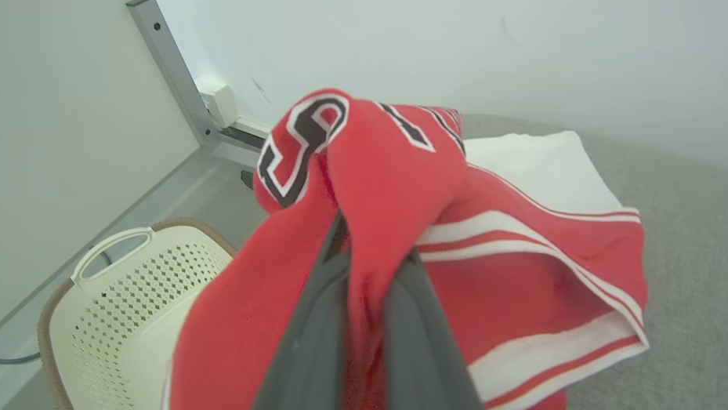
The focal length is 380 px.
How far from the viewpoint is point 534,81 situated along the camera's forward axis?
0.440 metres

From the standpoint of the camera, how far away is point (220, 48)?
0.683 meters

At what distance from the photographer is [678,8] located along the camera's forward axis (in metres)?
0.332

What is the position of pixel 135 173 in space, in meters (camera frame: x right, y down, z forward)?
(-0.411, -0.056, 0.669)

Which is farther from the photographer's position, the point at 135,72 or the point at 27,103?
the point at 135,72

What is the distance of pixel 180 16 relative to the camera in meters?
0.669

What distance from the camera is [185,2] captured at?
657 mm

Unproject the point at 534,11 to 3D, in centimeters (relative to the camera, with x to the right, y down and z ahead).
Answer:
(18.1, -20.6, 39.4)

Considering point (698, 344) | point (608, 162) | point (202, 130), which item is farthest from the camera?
point (202, 130)

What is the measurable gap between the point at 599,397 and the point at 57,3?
27.64 inches

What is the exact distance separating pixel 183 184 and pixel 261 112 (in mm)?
246

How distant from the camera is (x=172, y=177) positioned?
767mm

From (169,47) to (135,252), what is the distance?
351 mm

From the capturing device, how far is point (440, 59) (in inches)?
19.02

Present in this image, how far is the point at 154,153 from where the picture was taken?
69.2 cm

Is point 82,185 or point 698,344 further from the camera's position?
point 82,185

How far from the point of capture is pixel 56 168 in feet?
1.803

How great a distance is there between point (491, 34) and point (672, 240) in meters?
0.297

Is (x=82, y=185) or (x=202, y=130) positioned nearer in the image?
(x=82, y=185)

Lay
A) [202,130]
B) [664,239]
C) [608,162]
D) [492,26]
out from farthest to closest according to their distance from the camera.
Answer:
[202,130]
[492,26]
[608,162]
[664,239]

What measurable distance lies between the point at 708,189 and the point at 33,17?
74.4 cm

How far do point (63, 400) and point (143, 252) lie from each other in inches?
8.14

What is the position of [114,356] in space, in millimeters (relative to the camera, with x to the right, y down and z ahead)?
(-376, 229, 561)
